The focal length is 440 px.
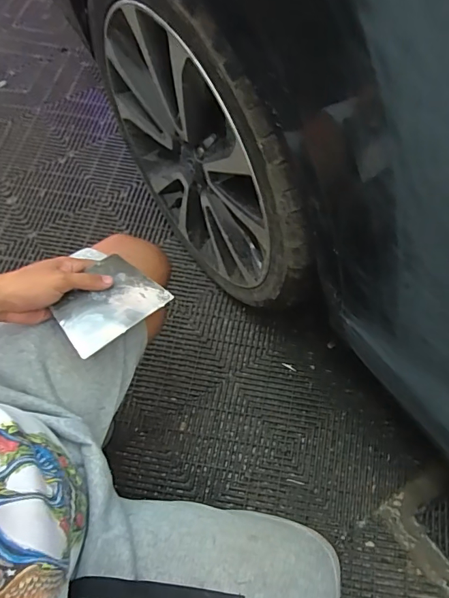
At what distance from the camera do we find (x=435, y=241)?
14.73 inches

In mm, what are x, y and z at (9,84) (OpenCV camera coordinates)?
(-633, -625, 1469)

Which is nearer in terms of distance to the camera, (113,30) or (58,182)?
(113,30)

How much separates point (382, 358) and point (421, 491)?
464 mm

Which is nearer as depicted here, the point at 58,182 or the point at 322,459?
the point at 322,459

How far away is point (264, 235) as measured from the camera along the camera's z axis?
2.332 feet

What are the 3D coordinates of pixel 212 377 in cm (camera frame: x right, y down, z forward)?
(-2.6, 18.2, 98.0)

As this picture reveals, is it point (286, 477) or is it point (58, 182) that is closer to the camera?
point (286, 477)

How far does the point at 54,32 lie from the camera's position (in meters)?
1.655

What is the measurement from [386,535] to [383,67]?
80.4cm

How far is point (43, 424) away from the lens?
0.547 m

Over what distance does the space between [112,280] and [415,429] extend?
707 mm

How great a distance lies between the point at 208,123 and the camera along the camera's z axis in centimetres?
74.5

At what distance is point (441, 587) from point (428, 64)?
854 millimetres

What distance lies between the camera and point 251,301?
3.040ft

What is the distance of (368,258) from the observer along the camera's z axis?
479 millimetres

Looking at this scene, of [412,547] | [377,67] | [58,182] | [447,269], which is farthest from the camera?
[58,182]

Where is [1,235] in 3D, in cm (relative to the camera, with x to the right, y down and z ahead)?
(-56.3, -15.3, 119.8)

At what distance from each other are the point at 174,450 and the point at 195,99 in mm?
645

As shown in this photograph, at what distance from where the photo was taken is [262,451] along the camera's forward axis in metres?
0.883

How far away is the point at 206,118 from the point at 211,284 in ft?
1.454

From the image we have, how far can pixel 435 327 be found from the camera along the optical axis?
44.2 centimetres

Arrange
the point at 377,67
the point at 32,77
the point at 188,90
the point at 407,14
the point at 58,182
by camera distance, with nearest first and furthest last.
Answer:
the point at 407,14, the point at 377,67, the point at 188,90, the point at 58,182, the point at 32,77
